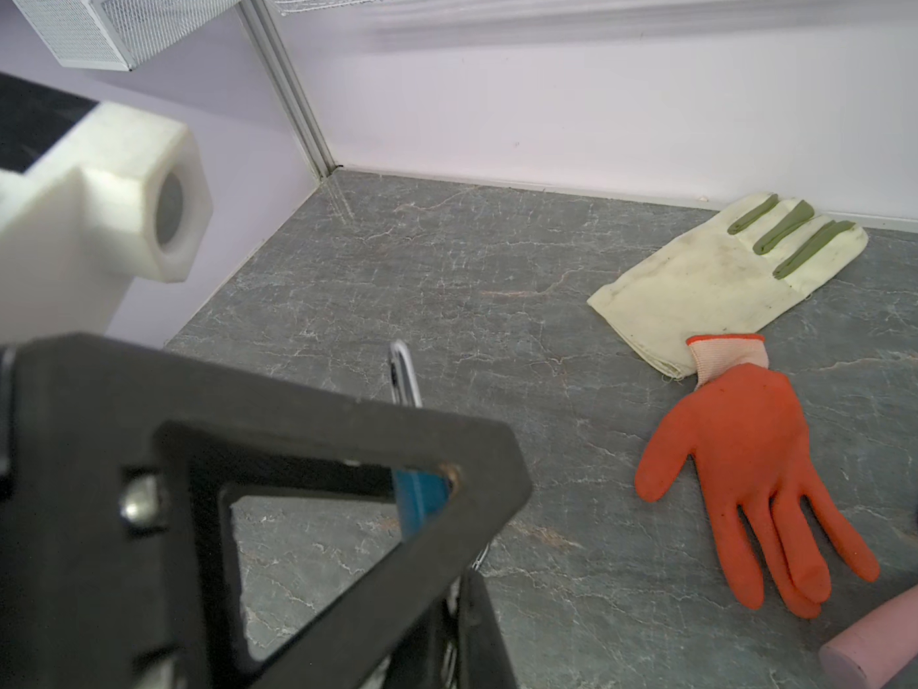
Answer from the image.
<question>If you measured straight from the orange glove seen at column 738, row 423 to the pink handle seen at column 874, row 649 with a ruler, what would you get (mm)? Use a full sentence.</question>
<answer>Going straight from the orange glove seen at column 738, row 423 to the pink handle seen at column 874, row 649 covers 143 mm.</answer>
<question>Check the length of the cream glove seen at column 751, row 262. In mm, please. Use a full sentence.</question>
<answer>From one end to the other, the cream glove seen at column 751, row 262 is roughly 241 mm.</answer>
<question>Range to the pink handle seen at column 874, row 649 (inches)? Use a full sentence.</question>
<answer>The distance between the lens and the pink handle seen at column 874, row 649 is 9.6 in.</answer>
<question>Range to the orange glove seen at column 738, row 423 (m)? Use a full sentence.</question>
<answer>The depth of the orange glove seen at column 738, row 423 is 0.347 m.</answer>
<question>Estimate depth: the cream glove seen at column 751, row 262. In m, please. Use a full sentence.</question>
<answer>The estimated depth of the cream glove seen at column 751, row 262 from the camera is 0.450 m.</answer>
